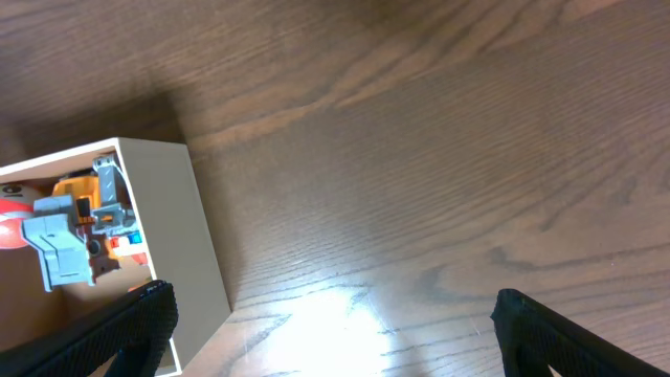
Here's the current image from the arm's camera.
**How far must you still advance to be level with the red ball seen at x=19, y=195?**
19.4 cm

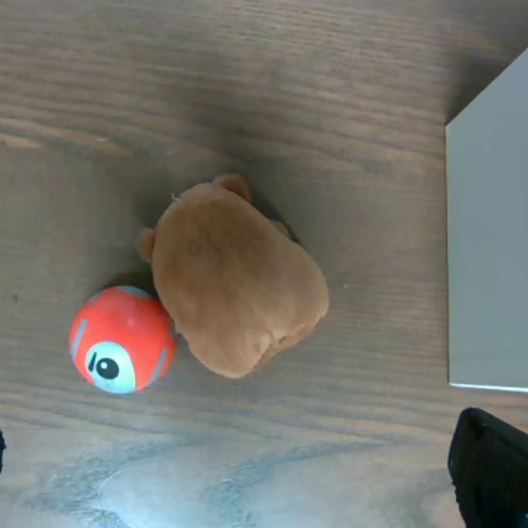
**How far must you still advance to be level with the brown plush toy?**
12.8 cm

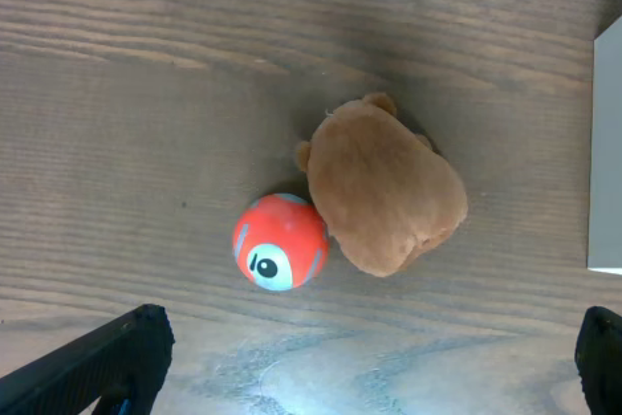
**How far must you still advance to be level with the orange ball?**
13.4 cm

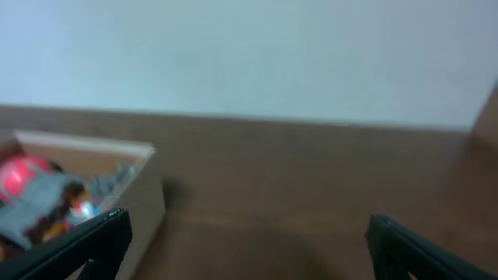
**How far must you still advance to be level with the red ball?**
16.6 cm

